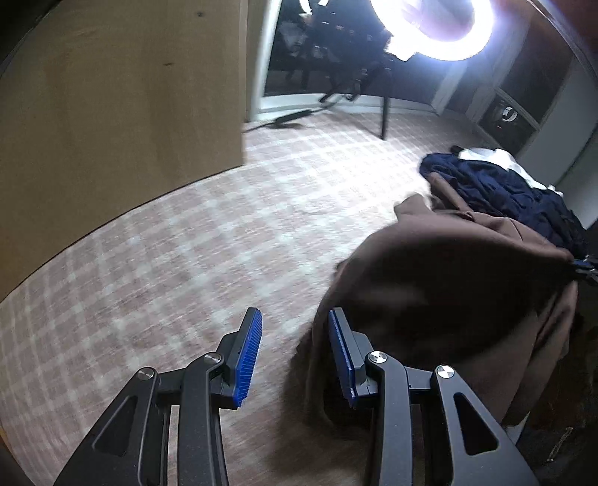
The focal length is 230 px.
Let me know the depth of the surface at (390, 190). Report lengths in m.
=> 0.367 meters.
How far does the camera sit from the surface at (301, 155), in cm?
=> It's 37.0 centimeters away.
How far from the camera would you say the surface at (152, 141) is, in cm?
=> That's 22.4 centimeters.
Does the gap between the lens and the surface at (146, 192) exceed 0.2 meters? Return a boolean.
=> true
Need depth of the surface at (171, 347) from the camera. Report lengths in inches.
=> I'd estimate 7.3 inches.
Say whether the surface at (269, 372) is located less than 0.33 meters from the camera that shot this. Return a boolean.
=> true
